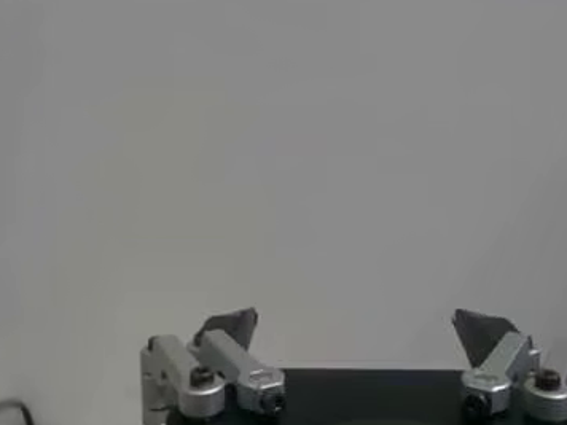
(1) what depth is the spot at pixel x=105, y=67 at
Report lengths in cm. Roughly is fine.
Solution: 55
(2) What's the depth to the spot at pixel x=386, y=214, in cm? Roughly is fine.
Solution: 48
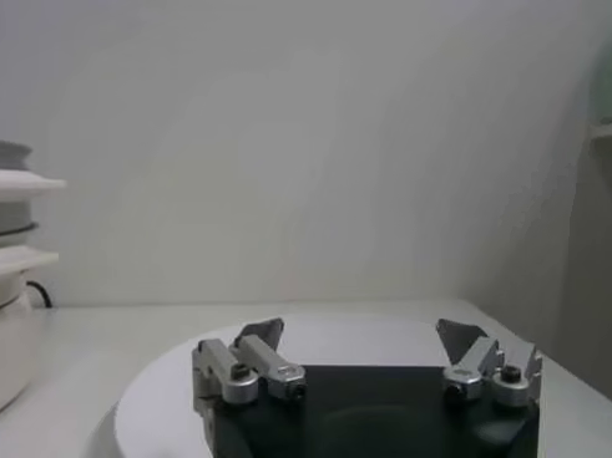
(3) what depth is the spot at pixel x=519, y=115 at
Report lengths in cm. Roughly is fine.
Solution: 64
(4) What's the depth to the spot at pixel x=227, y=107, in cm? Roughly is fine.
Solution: 63
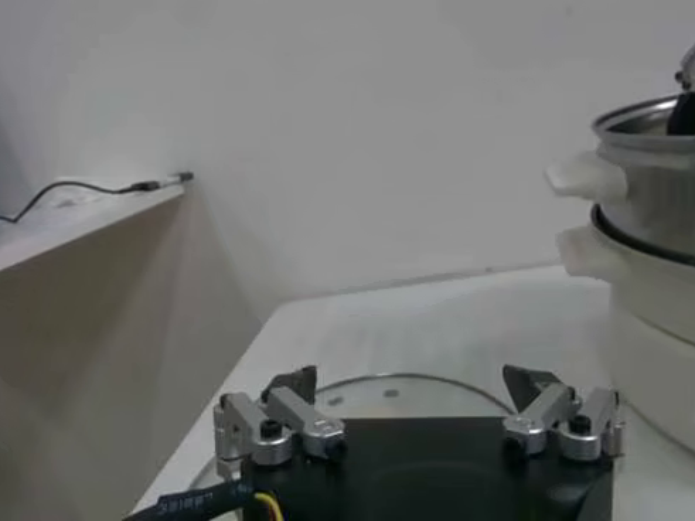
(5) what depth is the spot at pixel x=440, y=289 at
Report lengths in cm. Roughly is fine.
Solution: 65
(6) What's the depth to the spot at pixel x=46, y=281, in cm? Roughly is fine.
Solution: 84
